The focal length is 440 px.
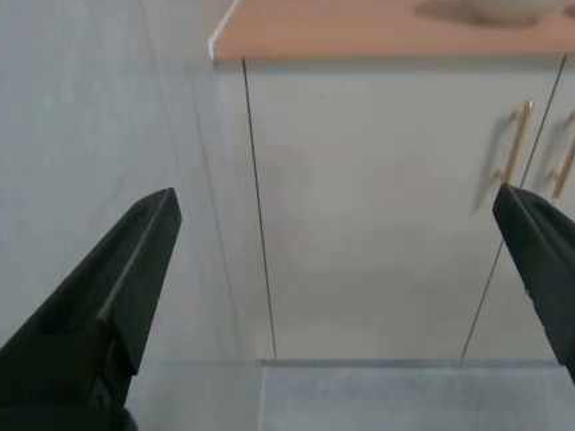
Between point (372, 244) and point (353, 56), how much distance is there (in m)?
0.303

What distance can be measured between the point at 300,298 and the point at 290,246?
0.409 feet

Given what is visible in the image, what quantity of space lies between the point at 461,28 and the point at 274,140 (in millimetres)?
263

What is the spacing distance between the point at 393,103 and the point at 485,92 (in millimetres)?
112

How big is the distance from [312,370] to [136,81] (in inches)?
32.70

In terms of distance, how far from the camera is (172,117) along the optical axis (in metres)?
0.344

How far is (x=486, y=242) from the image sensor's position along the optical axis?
0.673 metres

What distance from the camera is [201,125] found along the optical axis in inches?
17.06

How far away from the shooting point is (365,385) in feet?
3.091

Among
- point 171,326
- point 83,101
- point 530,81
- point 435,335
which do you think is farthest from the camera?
point 435,335

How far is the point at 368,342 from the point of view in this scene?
2.741 ft

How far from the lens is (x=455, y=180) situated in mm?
598

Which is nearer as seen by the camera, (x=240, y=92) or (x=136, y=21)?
(x=136, y=21)

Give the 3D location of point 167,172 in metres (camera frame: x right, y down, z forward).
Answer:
(-0.093, -0.033, 0.338)

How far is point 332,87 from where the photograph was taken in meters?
0.509

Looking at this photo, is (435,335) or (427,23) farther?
(435,335)

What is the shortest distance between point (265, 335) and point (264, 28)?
55.2 centimetres

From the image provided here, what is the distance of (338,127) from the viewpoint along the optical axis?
1.785 ft

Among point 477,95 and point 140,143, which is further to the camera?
point 477,95

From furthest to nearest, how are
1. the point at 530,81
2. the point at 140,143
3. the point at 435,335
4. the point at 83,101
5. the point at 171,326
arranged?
the point at 435,335 → the point at 530,81 → the point at 171,326 → the point at 140,143 → the point at 83,101

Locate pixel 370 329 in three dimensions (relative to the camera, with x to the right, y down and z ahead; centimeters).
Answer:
(15.9, 21.7, 81.2)

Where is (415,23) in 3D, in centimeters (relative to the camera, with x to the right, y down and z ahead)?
(15.7, -23.5, 52.0)

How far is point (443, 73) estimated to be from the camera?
1.630 feet
